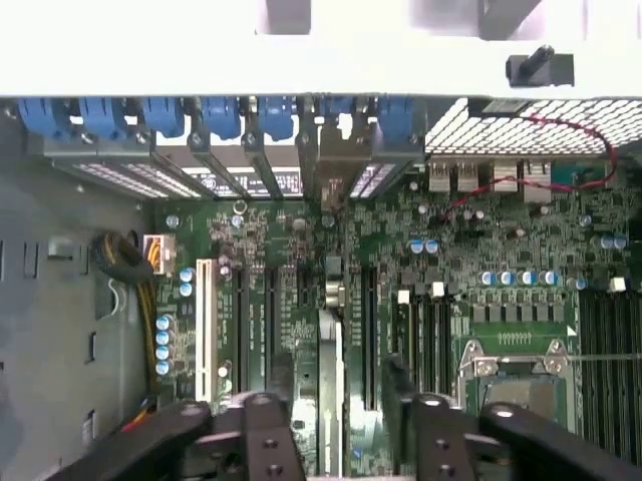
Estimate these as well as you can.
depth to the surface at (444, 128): 0.182 meters
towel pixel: not visible
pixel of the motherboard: (502, 251)
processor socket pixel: (512, 366)
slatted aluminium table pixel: no slatted aluminium table in this image
